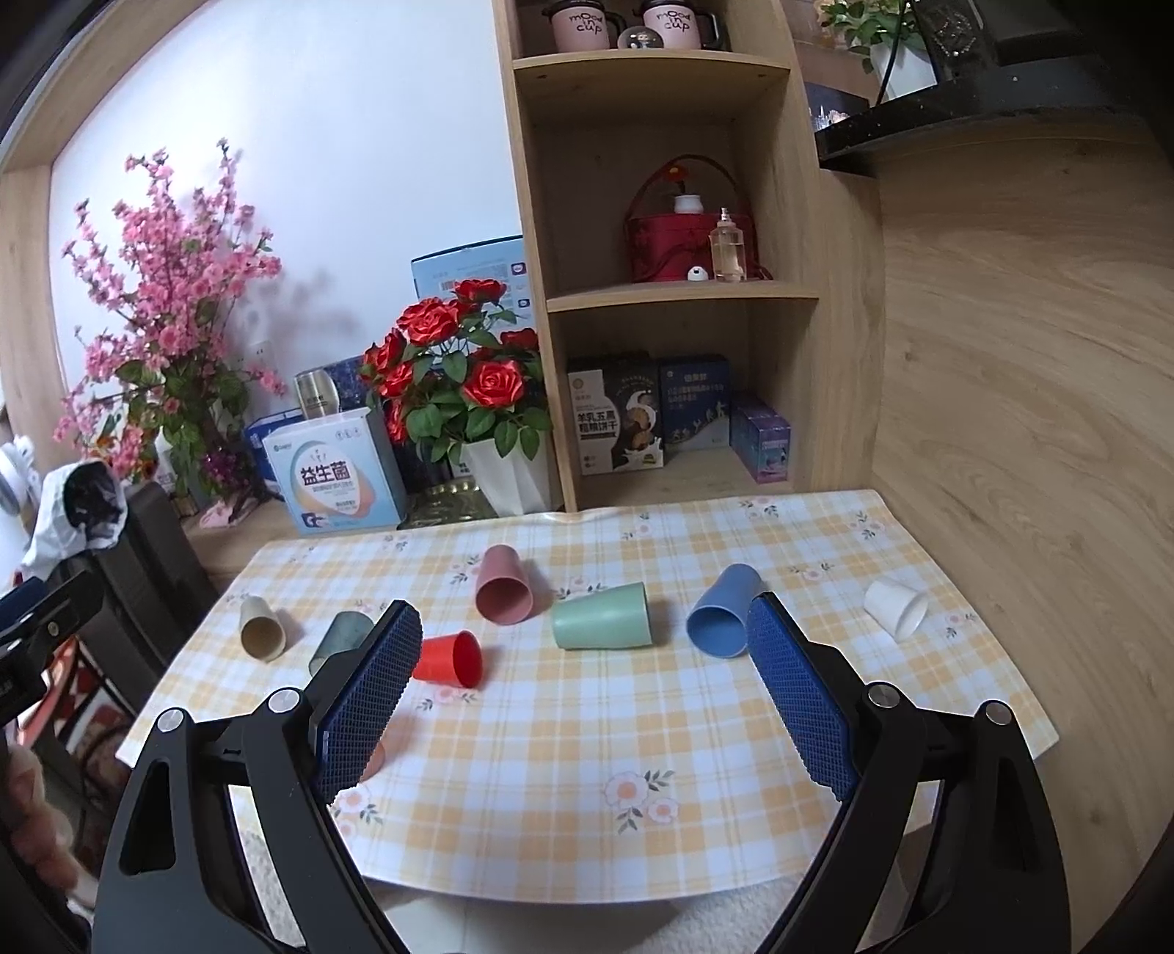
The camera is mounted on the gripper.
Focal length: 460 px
Would it be false to say the beige cup at (263, 634) is to the right of the green cup at (613, 617) from the camera's view?
=> yes
After rotating the image 180 degrees, does the green cup at (613, 617) appear to the left of the beige cup at (263, 634)?
=> yes
Which of the small white cup at (899, 607) or the blue cup at (715, 624) would come nearer the other if slid leftward in the camera's view?
=> the small white cup
If this photo were mirrored side-to-side, on which side of centre would the small white cup at (899, 607) be: left or right?
=> left
